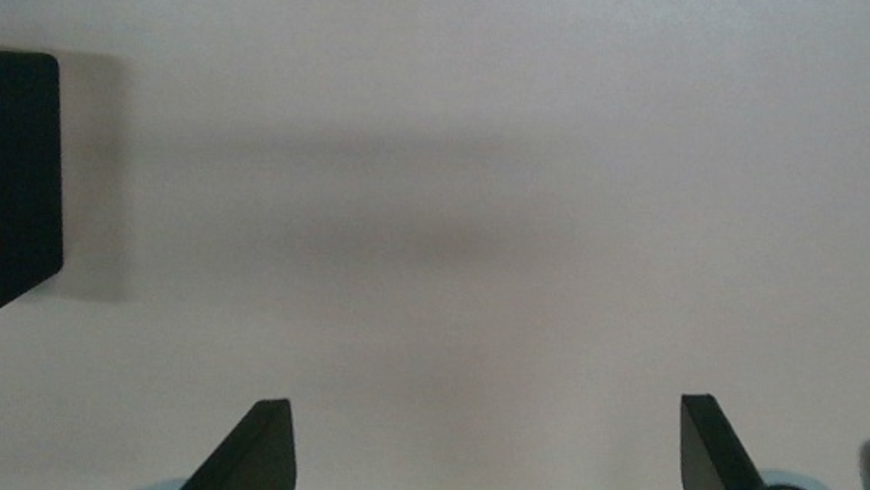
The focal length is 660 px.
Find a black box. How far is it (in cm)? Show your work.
Pixel: (22, 131)
Edges: (22, 53), (22, 293)
Apparent size = 293 - 53 = 240 px
Real size ~ 21.9 cm
Distance from the camera = focal length * real size / apparent size = 660 * 21.9 / 240 = 60.2 cm
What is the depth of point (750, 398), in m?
0.66
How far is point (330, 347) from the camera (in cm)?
66.8
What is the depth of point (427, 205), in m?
0.64
